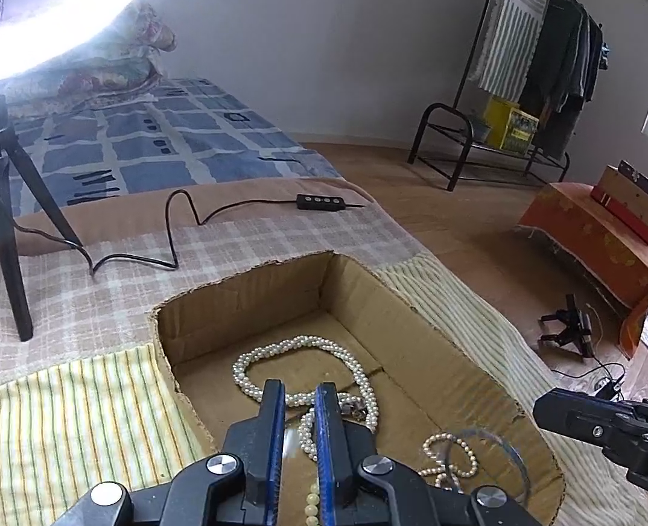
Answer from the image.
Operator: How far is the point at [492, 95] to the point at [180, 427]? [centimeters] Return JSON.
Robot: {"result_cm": 225.5}
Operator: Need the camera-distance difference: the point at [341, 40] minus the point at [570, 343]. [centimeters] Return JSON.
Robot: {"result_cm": 56.5}
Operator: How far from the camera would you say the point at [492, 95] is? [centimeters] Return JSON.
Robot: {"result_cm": 185.7}
